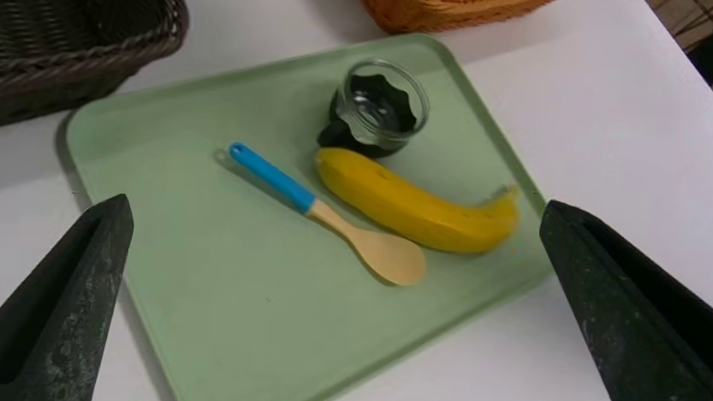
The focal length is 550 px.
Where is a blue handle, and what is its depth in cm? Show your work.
Location: (245, 156)
Edges: (232, 143), (310, 206)
Size in the image = sqrt((310 - 232)**2 + (206 - 143)**2) = 100 px
True size ~ 7.7 cm
Depth = focal length * true size / size in the image = 550 * 7.7 / 100 = 42.4 cm
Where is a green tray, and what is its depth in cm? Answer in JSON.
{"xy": [276, 325], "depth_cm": 39.5}
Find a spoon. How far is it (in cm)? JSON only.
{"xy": [389, 254], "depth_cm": 44.0}
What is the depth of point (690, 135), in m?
0.650
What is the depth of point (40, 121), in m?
0.402
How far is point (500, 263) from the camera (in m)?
0.480
